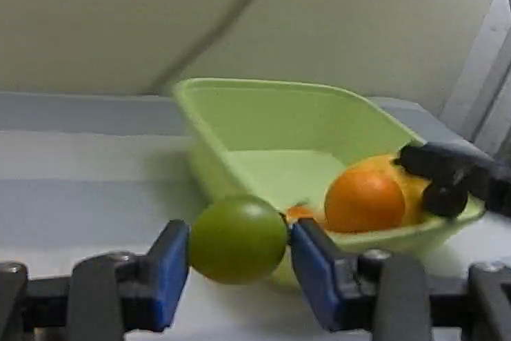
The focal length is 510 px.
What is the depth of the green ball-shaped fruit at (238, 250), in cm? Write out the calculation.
True span ≈ 2.5 cm
Edges: (238, 196), (238, 284)
Span in the image = 284 - 196 = 88 px
Depth = focal length × true span / span in the image = 510 × 2.5 / 88 = 14.5 cm
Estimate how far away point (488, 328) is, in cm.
7.3
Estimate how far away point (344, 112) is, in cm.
41.4
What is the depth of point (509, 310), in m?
0.072
